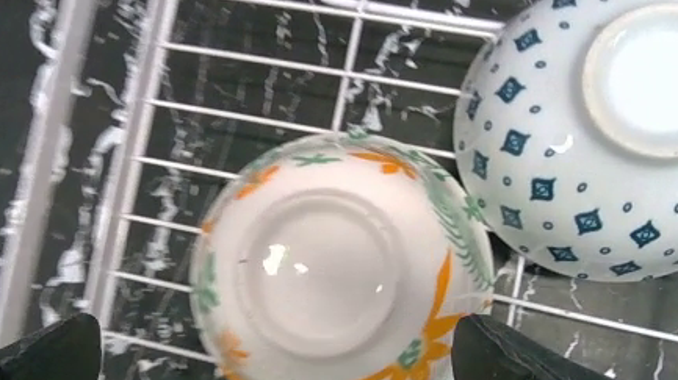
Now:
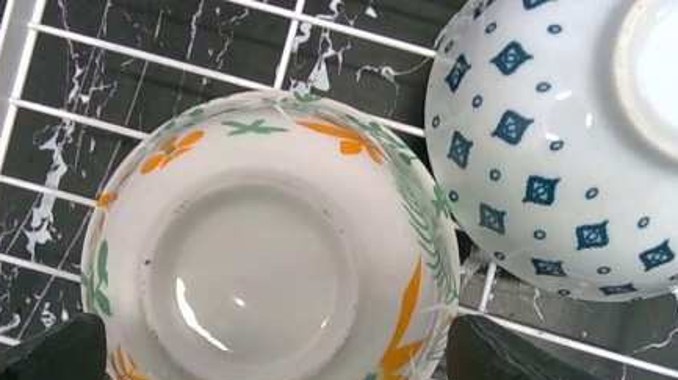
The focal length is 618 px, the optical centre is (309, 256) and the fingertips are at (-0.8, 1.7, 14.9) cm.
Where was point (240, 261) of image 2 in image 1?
[310, 257]
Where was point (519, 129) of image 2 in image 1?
[520, 143]
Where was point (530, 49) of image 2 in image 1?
[523, 81]
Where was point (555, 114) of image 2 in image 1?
[545, 129]
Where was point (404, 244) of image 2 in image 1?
[435, 238]
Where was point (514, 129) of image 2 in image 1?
[516, 143]
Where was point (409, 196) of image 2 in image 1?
[439, 203]
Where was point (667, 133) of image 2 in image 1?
[632, 134]
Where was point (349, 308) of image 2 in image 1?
[392, 286]
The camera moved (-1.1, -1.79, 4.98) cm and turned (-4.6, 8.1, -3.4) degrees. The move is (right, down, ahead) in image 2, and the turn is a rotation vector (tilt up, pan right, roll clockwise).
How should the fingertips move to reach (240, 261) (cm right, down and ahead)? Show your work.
In image 1: (310, 257)
Lens distortion: small
With the camera's turn undone = (310, 257) rotated by (4.6, -8.1, 3.4) degrees = (223, 204)
Shift in y = 204 - 261 = -57 px
Pixels from centre = 204 - 256 = -52 px
Depth = (focal length · move down - pixels from centre · move ahead) / shift = (618 · (-1.79) - (-52) · 4.98) / (-57) = (-1106.22 - (-258.96)) / (-57) = -847.26 / (-57) = 14.9 cm
Right of the camera = (x - centre x) · depth / focal length = (240 - 309) · 14.9 / 618 = -1.7 cm
Down from the camera = (y - centre y) · depth / focal length = (261 - 256) · 14.9 / 618 = 0.1 cm
Offset = (right, down, depth) - fingertips = (-1.7, 0.1, 14.9) - (-0.8, 1.7, 14.9) = (-0.9, -1.6, 0.0) cm
Would closing now pinch that exact spot? maybe
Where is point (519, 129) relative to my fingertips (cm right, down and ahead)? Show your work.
In image 1: (520, 143)
Lens distortion: small
With the camera's turn undone = (520, 143) rotated by (4.6, -8.1, 3.4) degrees = (437, 106)
Shift in x = 437 - 519 = -82 px
Pixels from centre = 437 - 309 = 128 px
Depth = (focal length · move right - pixels from centre · move ahead) / shift = (618 · (-1.1) - 128 · 4.98) / (-82) = (-679.8 - 637.44) / (-82) = -1317.24 / (-82) = 16.1 cm
Right of the camera = (x - centre x) · depth / focal length = (519 - 309) · 16.1 / 618 = 5.5 cm
Down from the camera = (y - centre y) · depth / focal length = (129 - 256) · 16.1 / 618 = -3.3 cm
Offset = (right, down, depth) - fingertips = (5.5, -3.3, 16.1) - (-0.8, 1.7, 14.9) = (6.3, -5.0, 1.2) cm
Would closing now pinch that exact spot? no
